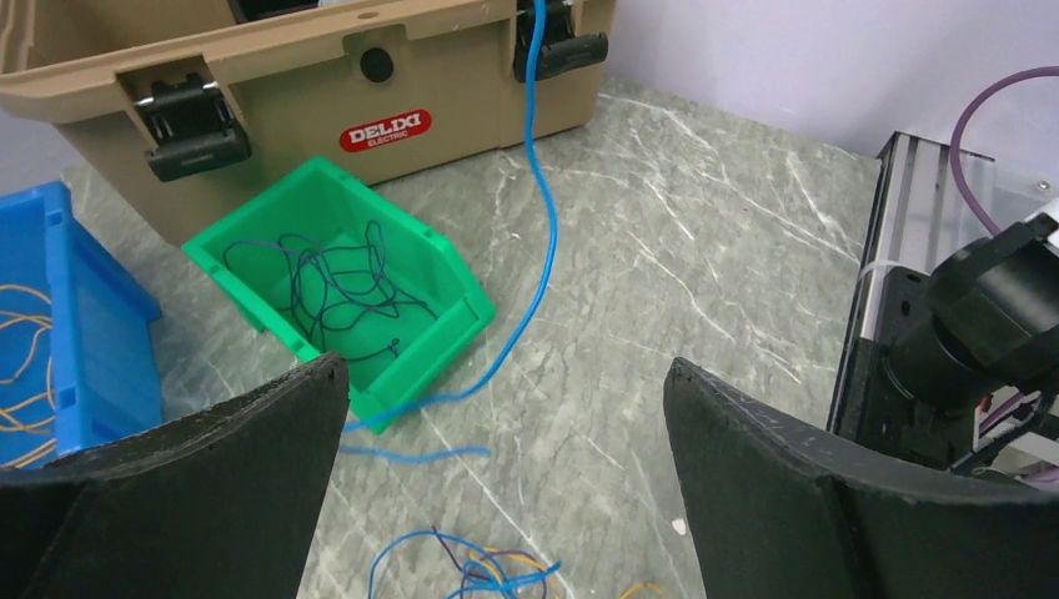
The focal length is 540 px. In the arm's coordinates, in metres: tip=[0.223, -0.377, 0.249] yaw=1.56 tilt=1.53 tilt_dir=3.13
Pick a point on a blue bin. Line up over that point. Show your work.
Blue bin: pixel (56, 261)
Where the gripper would land: (514, 552)
Offset right in the image ~ -0.270 m
Offset up in the image ~ 0.129 m
Image right, in the arm's axes = (cos(yaw), sin(yaw)) = (cos(1.56), sin(1.56)) = (0.011, 1.000)
Image up, in the arm's axes = (-sin(yaw), cos(yaw)) = (-1.000, 0.011)
Move = offset right * image right + offset up * image up = -0.270 * (0.011, 1.000) + 0.129 * (-1.000, 0.011) = (-0.132, -0.269) m
New position = tip + move = (0.223, -0.377) + (-0.132, -0.269) = (0.091, -0.646) m
Distance to move = sqrt((-0.132)**2 + (-0.269)**2) = 0.300 m
Lined up before moving (within 0.02 m)? 0.300 >= 0.02, so no
